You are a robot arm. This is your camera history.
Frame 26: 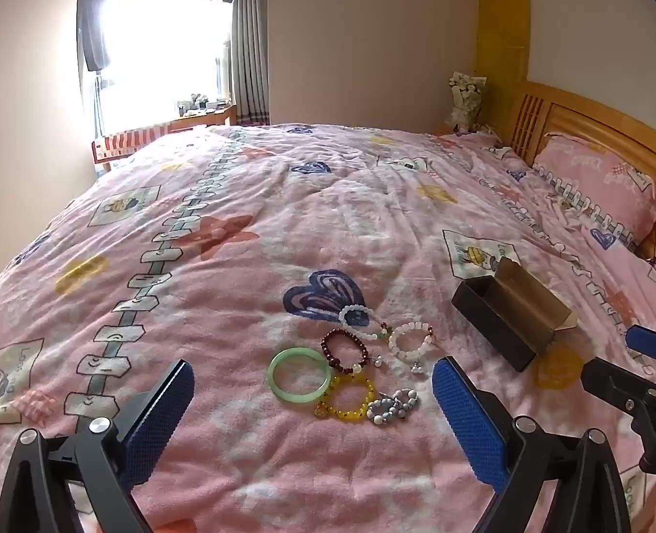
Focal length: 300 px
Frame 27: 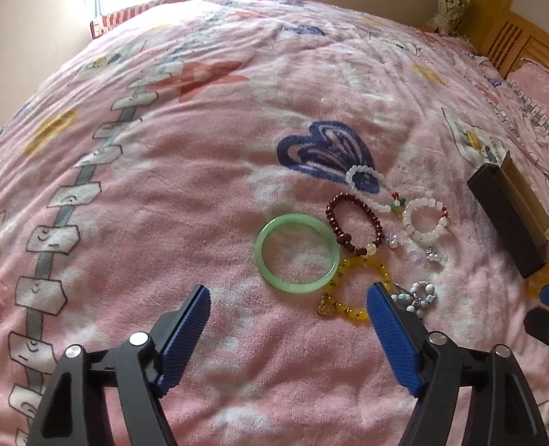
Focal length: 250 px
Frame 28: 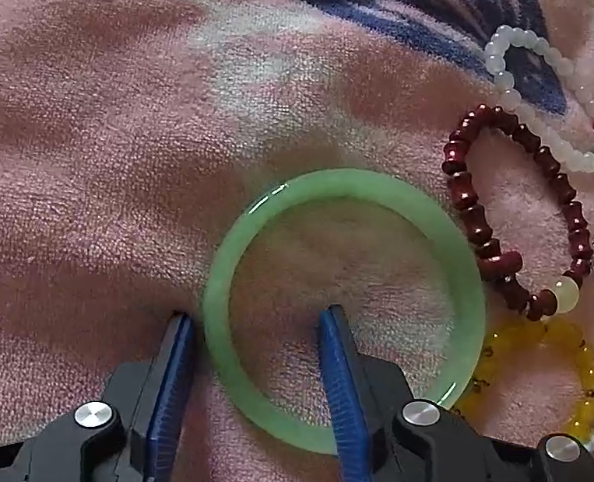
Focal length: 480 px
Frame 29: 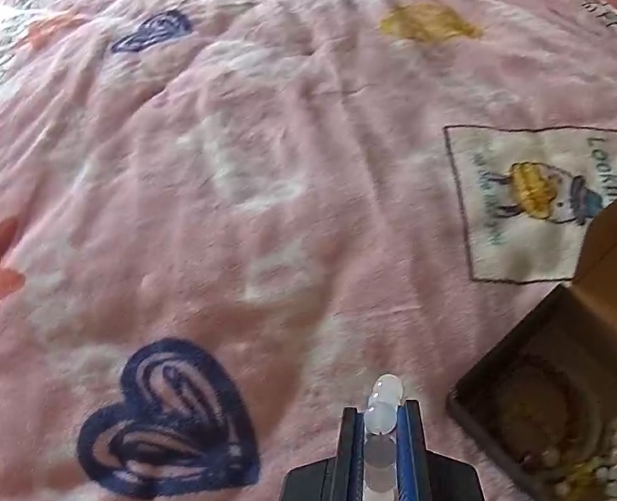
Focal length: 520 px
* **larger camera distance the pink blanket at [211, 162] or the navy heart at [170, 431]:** The pink blanket
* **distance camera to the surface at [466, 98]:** 48 centimeters
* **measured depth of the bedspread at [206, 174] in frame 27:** 25 centimeters
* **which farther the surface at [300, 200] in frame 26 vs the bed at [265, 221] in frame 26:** The surface at [300, 200] in frame 26
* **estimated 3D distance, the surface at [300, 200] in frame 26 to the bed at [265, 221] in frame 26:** 14 centimeters
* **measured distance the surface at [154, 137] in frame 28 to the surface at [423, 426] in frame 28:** 10 centimeters
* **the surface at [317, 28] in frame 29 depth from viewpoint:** 60 centimeters
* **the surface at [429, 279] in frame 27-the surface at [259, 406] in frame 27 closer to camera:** The surface at [259, 406] in frame 27
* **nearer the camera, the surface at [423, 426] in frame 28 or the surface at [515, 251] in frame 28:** The surface at [423, 426] in frame 28
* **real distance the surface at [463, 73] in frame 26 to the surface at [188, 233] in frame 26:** 221 centimeters
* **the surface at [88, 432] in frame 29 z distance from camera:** 31 centimeters
